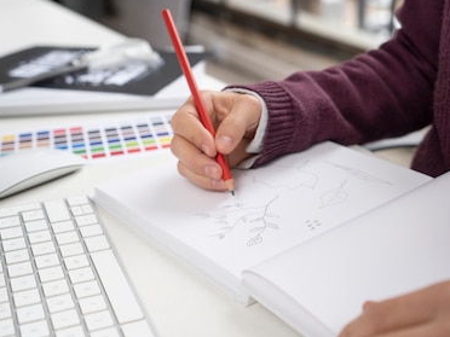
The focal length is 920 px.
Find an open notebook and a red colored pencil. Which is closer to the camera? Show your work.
Open notebook: at (345, 231), depth: about 58.5 cm
Red colored pencil: at (196, 93), depth: about 69.3 cm
Comparison: 58.5 < 69.3
Answer: open notebook
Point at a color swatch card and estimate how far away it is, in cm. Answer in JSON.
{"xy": [79, 139], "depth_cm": 81.3}
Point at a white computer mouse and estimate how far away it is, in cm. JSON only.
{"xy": [17, 173], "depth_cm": 71.4}
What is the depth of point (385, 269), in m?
0.55
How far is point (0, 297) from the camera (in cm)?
58.4
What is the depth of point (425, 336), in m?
0.48
